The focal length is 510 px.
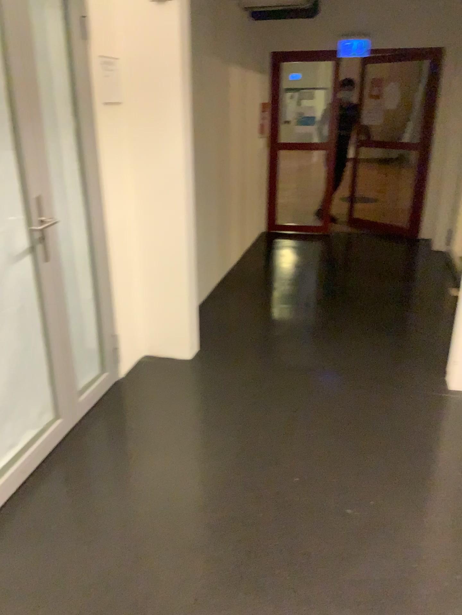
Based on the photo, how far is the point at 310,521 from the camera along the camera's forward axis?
6.43ft

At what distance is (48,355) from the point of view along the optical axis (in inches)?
92.5

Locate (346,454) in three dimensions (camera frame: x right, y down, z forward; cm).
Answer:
(53, 70, 234)

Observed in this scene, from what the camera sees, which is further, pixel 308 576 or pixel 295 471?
pixel 295 471

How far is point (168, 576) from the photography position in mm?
1732

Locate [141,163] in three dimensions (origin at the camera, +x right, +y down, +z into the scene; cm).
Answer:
(-48, -75, 280)

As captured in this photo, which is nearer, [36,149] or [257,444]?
[36,149]

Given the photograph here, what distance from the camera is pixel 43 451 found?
7.48 feet

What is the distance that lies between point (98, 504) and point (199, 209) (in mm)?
1772

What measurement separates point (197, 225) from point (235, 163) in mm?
1734

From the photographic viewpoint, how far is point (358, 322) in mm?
3797

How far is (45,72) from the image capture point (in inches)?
89.4

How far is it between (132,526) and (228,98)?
3.48 meters

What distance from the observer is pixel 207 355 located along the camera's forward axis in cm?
325

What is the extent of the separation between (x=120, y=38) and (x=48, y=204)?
3.04ft

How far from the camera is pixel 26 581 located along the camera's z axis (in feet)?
5.65

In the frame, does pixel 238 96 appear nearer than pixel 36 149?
No

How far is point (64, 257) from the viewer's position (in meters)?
2.47

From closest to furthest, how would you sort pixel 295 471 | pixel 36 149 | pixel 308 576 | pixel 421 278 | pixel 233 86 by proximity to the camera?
pixel 308 576
pixel 36 149
pixel 295 471
pixel 233 86
pixel 421 278

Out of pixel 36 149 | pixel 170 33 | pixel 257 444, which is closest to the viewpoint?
pixel 36 149

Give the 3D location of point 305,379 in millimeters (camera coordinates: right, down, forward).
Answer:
(435, 455, 2963)

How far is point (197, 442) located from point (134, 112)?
1.69m

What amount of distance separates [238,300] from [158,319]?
3.59ft
